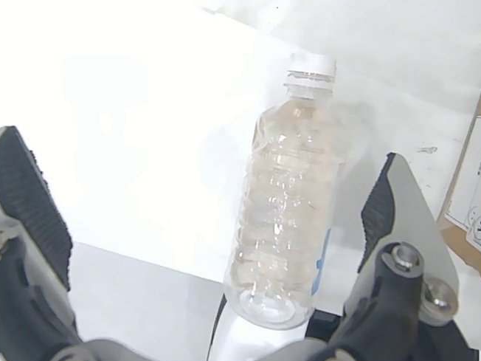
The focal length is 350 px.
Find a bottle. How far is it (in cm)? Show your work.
Pixel: (286, 210)
Opposite edges: (263, 326), (317, 55)
Apparent size = √((317 − 263)² + (326 − 55)²) = 276 px
Actual size ≈ 18.1 cm
Distance from the camera = focal length × actual size ÷ apparent size = 350 × 18.1 ÷ 276 = 23.0 cm
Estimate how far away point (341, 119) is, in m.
0.261
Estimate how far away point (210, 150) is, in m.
0.281
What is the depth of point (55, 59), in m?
0.291
